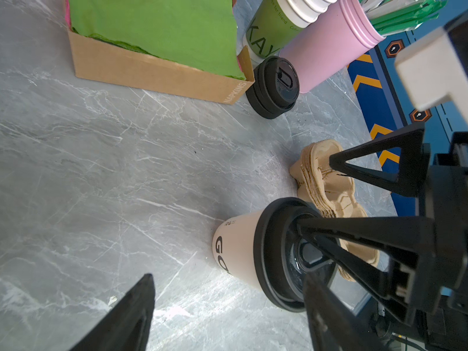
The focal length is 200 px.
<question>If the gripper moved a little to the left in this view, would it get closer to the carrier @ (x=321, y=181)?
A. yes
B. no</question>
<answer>B</answer>
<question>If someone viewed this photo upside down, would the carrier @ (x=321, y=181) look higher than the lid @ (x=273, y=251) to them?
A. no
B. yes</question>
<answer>A</answer>
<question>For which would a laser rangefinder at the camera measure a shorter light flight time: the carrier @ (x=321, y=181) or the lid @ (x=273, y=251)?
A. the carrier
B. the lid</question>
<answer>B</answer>
